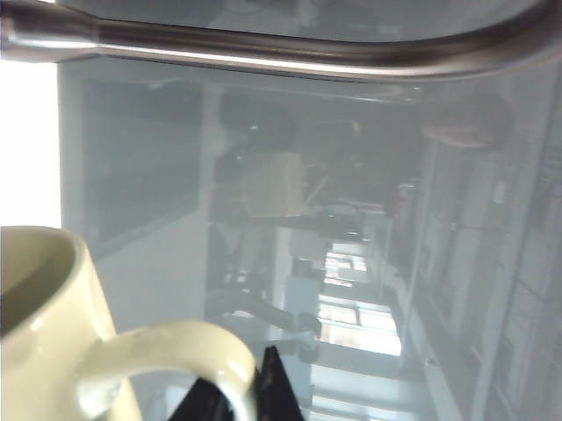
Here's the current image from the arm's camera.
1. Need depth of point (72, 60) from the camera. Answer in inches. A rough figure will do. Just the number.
11
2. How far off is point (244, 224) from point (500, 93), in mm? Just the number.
235
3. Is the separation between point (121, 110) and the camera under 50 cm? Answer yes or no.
yes
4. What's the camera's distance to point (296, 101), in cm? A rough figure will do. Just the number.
33
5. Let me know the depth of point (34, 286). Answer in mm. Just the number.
112
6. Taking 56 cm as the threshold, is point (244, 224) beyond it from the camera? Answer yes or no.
no
